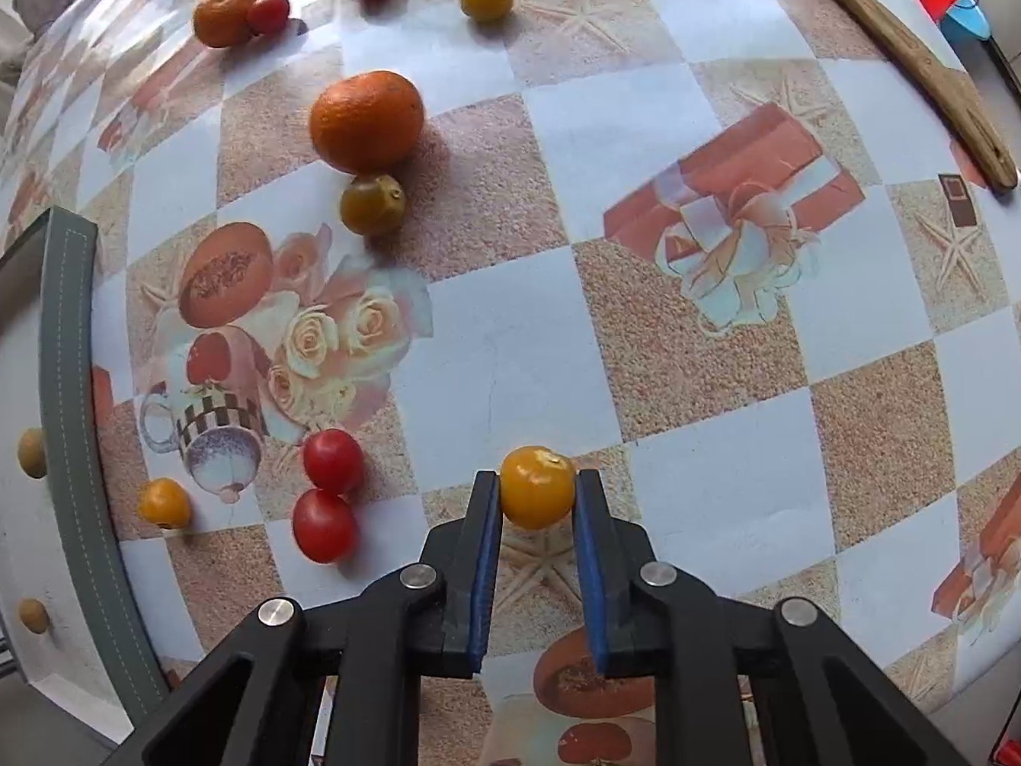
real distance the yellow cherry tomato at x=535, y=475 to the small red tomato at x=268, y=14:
23cm
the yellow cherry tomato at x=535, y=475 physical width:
2cm
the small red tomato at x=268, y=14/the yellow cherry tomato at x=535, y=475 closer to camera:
the yellow cherry tomato
